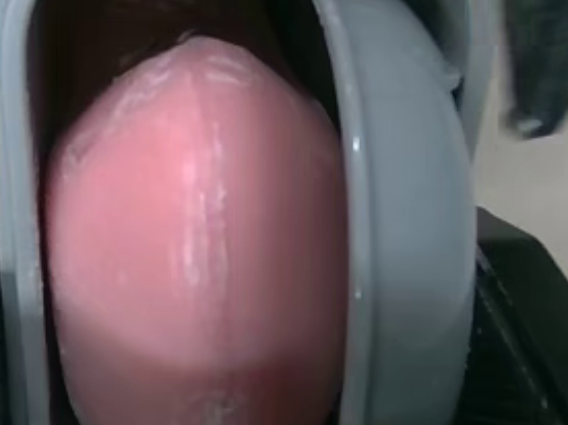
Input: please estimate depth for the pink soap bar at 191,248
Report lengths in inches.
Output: 2.3 inches
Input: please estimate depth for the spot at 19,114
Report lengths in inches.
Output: 2.5 inches
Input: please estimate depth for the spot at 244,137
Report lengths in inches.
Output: 2.4 inches
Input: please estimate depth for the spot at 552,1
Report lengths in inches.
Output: 2.8 inches
